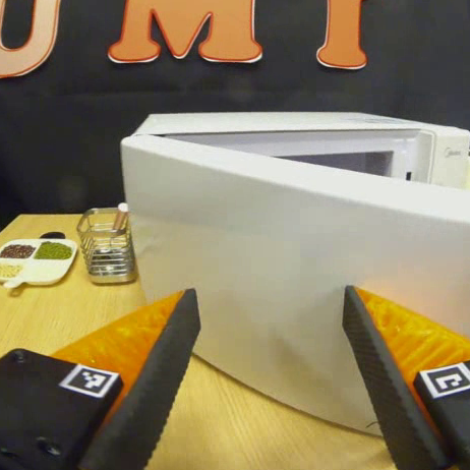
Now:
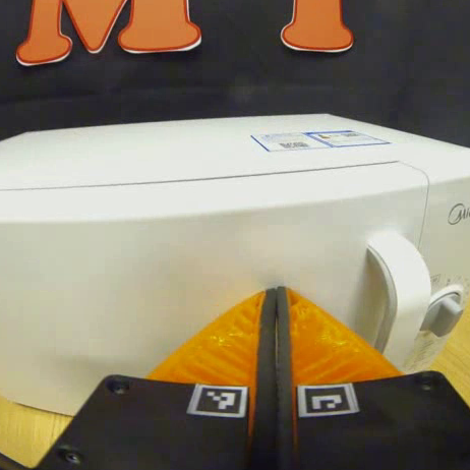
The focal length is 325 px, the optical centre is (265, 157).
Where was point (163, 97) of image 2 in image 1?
[231, 96]
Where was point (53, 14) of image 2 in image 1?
[144, 22]
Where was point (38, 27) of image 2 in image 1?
[130, 32]
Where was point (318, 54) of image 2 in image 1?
[342, 70]
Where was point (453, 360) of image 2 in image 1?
hidden
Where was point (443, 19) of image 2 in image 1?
[433, 44]
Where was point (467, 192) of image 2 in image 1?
[447, 143]
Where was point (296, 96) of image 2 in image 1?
[326, 100]
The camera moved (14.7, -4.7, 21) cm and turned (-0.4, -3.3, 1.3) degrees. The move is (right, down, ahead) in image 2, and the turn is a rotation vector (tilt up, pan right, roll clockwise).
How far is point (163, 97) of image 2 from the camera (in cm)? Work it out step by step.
In image 1: (231, 96)
Lens distortion: too large to triangulate
Depth ~ 57.1 cm
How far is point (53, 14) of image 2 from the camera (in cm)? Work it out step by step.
In image 1: (144, 22)
Lens distortion: too large to triangulate
Depth ~ 47.4 cm
